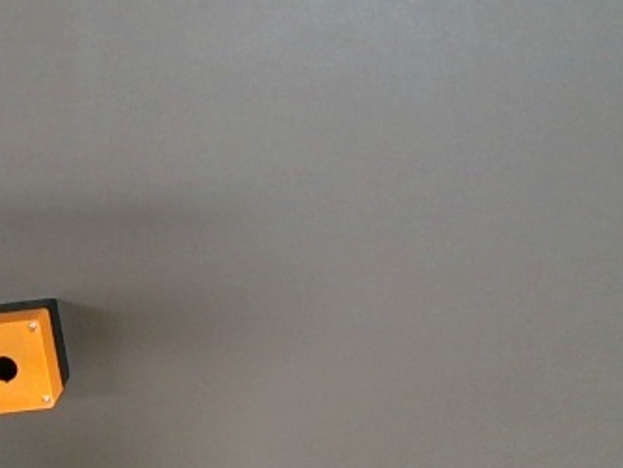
How far off is the surface at (202, 454) from whoever took this picture?
Answer:
about 66.4 cm
The surface at (92, 99) closer than 100 cm to the lens?
Answer:
yep
For this image, determine the depth of the surface at (27, 107).
Answer:
about 58.4 cm
Report the depth value at the surface at (27, 215).
Answer:
about 60.2 cm
Estimate depth: the surface at (435, 96).
Answer:
about 61.8 cm
How far apart, point to point, are the surface at (27, 215) and the surface at (92, 99)?
Answer:
about 11.6 cm
For the log: distance between the surface at (618, 381) and the surface at (27, 107)?
Answer:
about 57.6 cm
Need depth of the surface at (601, 407) from the camera.
Answer:
about 69.3 cm
